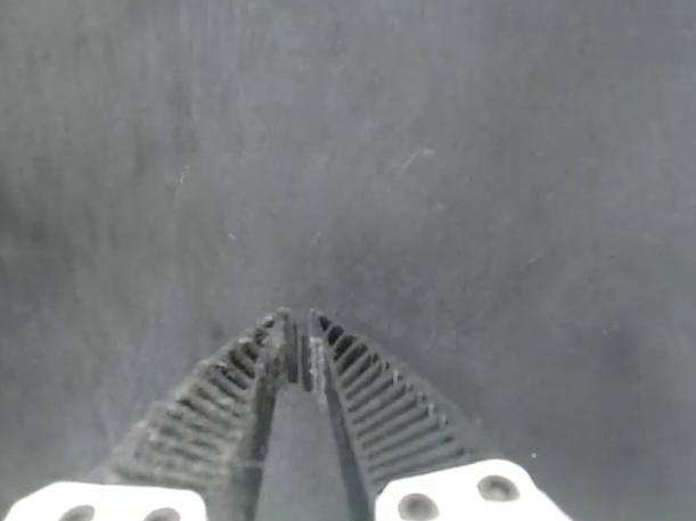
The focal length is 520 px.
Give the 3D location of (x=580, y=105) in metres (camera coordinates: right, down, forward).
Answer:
(0.064, -0.043, 0.144)

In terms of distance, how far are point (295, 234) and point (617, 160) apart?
3.65 inches

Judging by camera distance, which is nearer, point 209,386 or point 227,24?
point 209,386

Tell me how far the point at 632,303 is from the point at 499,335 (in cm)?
4.1

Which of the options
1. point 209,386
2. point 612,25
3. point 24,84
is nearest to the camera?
point 209,386

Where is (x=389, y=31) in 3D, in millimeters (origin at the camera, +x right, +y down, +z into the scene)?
(11, -59, 134)

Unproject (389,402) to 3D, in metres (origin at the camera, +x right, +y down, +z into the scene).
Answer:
(0.008, 0.026, 0.096)

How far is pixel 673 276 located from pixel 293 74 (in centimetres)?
12.3

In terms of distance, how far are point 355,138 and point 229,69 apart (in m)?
0.036

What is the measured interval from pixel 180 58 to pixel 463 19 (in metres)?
0.073

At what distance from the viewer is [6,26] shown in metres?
0.119

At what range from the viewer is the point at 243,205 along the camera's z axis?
0.133 meters

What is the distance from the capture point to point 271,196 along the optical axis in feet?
0.438

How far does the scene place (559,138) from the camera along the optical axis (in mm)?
144

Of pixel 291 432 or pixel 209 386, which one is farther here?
pixel 291 432

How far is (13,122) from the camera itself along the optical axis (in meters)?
0.122

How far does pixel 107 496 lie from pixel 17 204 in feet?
0.271

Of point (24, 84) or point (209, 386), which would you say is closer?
point (209, 386)

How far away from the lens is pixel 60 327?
0.128 meters

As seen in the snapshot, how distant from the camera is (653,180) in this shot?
14.9 centimetres

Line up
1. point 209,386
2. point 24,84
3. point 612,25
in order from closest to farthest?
point 209,386 → point 24,84 → point 612,25

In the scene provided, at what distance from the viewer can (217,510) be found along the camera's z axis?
3.03 inches

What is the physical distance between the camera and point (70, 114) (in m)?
0.124
